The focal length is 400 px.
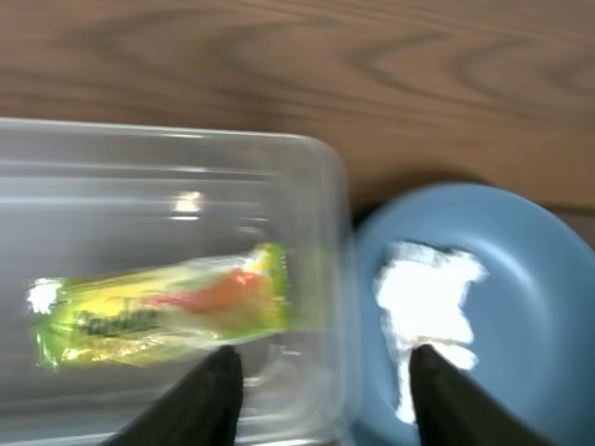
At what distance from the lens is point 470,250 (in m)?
0.288

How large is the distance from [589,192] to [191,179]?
0.331 meters

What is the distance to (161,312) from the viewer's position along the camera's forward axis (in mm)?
221

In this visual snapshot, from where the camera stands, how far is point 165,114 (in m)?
0.295

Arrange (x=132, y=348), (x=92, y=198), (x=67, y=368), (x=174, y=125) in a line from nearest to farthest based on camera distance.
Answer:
(x=132, y=348)
(x=67, y=368)
(x=92, y=198)
(x=174, y=125)

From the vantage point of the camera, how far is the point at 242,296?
9.04 inches

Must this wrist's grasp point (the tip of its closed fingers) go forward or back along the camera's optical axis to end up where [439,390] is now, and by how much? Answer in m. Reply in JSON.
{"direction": "back", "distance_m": 0.025}

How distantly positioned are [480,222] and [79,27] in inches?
12.72

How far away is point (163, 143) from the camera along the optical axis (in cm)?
28.7

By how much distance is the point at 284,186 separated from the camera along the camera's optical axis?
0.953ft

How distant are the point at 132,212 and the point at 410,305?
189 millimetres

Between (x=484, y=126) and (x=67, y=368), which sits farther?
(x=484, y=126)

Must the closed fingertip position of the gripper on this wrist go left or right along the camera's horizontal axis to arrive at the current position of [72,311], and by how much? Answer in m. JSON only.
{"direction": "left", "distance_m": 0.121}

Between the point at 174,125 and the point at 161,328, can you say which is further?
the point at 174,125

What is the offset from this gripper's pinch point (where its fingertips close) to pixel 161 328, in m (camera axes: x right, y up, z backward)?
(-0.078, -0.023, -0.126)

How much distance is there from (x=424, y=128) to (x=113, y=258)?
0.251 metres

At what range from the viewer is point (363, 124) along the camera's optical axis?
0.318 m

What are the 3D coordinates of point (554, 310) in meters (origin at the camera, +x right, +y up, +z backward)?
(0.182, -0.062, -0.272)

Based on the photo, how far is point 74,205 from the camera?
26.4cm

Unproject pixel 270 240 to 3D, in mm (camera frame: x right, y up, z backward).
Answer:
(-18, -12, -277)

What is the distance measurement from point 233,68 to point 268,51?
3.3 centimetres

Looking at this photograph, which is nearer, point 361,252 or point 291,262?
point 361,252

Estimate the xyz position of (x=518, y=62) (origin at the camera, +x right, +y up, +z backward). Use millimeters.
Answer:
(208, 151, -364)

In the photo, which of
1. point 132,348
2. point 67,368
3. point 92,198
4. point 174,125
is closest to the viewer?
point 132,348

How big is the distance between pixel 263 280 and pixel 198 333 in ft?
0.151

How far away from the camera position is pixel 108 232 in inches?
10.35

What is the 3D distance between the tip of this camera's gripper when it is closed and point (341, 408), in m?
0.171
